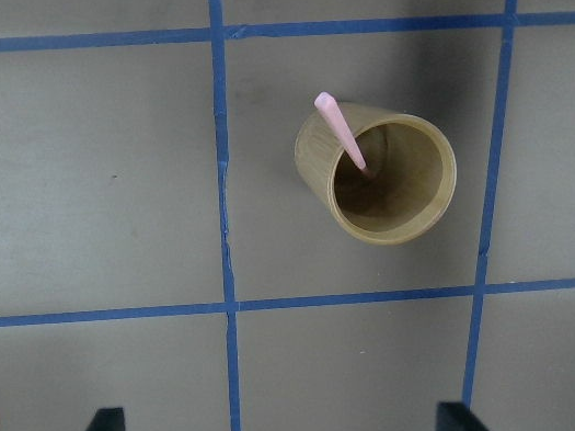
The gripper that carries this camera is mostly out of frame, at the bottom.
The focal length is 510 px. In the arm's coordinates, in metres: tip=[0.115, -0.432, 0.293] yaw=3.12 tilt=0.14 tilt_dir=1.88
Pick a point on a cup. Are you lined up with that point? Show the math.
Cup: at (389, 206)
Spot straight below the gripper: (237, 215)
Error right in the picture ≈ 0.108 m
Error up in the picture ≈ 0.020 m
Picture right, in the arm's axes = (cos(yaw), sin(yaw)) = (cos(3.12), sin(3.12)) = (-1.000, 0.022)
Picture up, in the arm's axes = (-sin(yaw), cos(yaw)) = (-0.022, -1.000)
Move = error right · picture right + error up · picture up = 0.108 · (-1.000, 0.022) + 0.020 · (-0.022, -1.000) = (-0.108, -0.018) m
Goal = tip + move = (0.115, -0.432) + (-0.108, -0.018) = (0.007, -0.450) m
Length of the move = √((-0.108)² + (-0.018)²) = 0.109 m
Lined up (within 0.02 m)? 0.109 ≥ 0.02, so no
